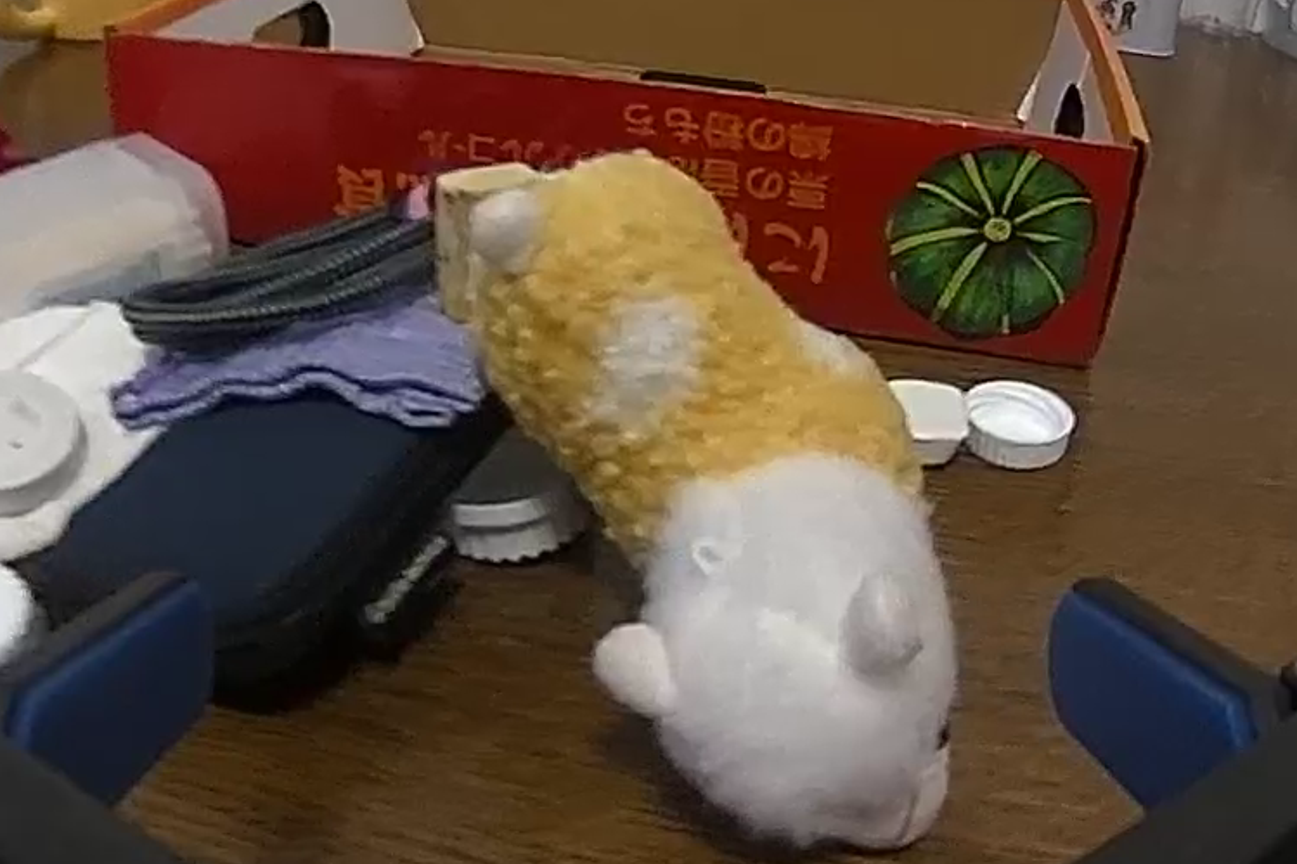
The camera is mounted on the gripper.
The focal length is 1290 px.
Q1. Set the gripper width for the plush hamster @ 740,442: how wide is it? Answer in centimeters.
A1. The plush hamster @ 740,442 is roughly 5.7 centimeters across.

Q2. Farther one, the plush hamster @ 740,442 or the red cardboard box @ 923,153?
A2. Between the plush hamster @ 740,442 and the red cardboard box @ 923,153, the one lying at greater depth is the red cardboard box.

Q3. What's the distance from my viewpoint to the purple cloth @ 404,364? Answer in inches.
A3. The purple cloth @ 404,364 sits 10.0 inches from the camera.

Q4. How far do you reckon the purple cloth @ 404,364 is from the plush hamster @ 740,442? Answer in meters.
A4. The direct distance between the purple cloth @ 404,364 and the plush hamster @ 740,442 works out to 0.071 meters.

